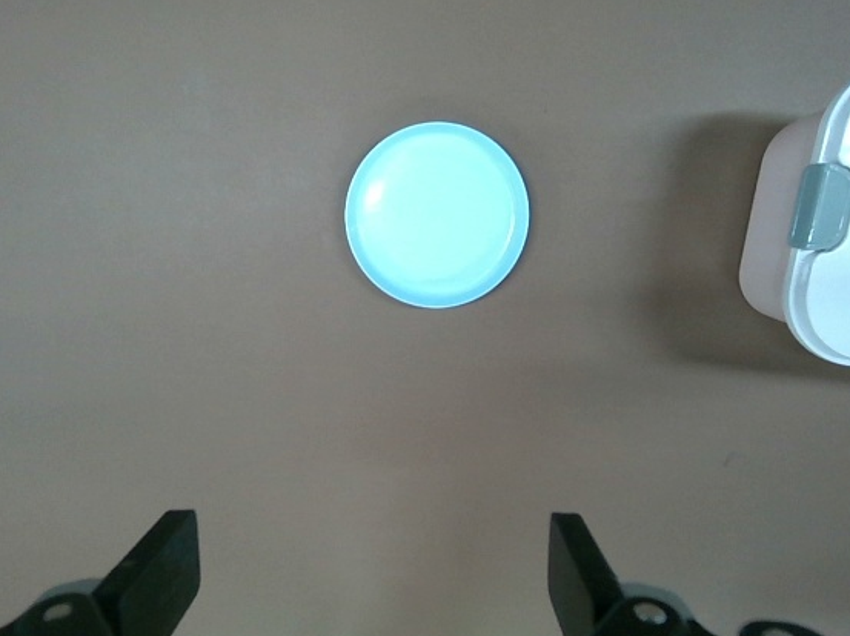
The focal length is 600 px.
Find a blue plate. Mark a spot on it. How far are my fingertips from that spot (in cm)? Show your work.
Where the fingertips would meet: pixel (373, 546), depth ≈ 16.4 cm
Blue plate: pixel (438, 200), depth ≈ 61.0 cm
Forward = object depth - fingertip depth = 61.0 - 16.4 = 44.6 cm
Right of the fingertips ≈ 3.9 cm
Down from the fingertips ≈ -18.6 cm
Total distance = √(forward² + right² + down²) = √(44.6² + 3.9² + (-18.6)²) = 48.5 cm
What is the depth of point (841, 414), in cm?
63.3
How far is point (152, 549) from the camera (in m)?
0.13
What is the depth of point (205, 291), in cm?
64.4
